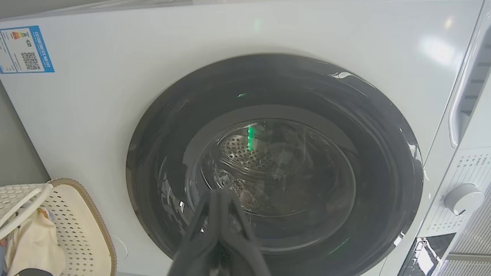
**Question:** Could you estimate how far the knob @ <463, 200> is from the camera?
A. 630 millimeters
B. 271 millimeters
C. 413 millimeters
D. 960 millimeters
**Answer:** C

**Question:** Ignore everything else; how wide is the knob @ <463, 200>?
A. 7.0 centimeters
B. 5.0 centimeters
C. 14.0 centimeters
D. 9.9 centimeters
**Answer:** B

